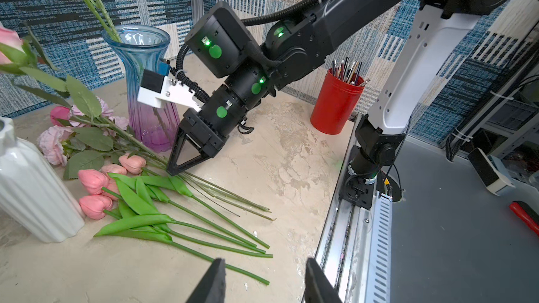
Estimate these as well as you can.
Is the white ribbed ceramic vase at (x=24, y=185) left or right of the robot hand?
left
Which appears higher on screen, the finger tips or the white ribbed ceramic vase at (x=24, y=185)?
the white ribbed ceramic vase at (x=24, y=185)
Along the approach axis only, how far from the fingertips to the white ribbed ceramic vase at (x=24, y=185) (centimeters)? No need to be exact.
13
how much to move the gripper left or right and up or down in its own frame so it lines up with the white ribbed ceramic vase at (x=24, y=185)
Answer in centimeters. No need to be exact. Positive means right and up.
[-28, -5]
